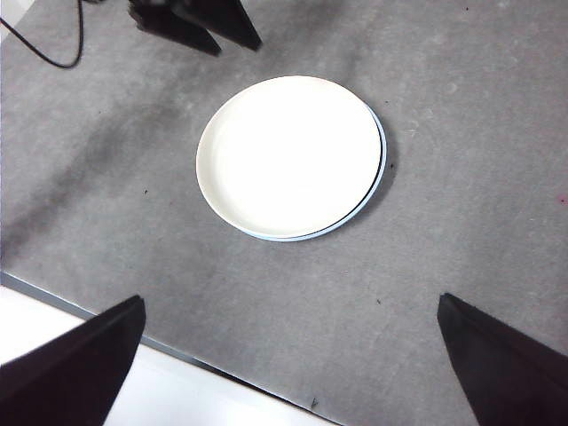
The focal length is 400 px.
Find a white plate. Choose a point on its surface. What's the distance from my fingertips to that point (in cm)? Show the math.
Where the fingertips would meet: at (294, 307), depth ≈ 12.3 cm
White plate: at (288, 153), depth ≈ 46.4 cm
Ahead = object depth - fingertip depth = 46.4 - 12.3 = 34.1 cm
Right of the fingertips ≈ -0.4 cm
Down from the fingertips ≈ -9.8 cm
Straight-line distance = √(ahead² + right² + down²) = √(34.1² + (-0.4)² + (-9.8)²) = 35.5 cm
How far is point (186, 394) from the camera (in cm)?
38.1
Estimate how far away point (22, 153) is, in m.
0.592
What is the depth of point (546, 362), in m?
0.081
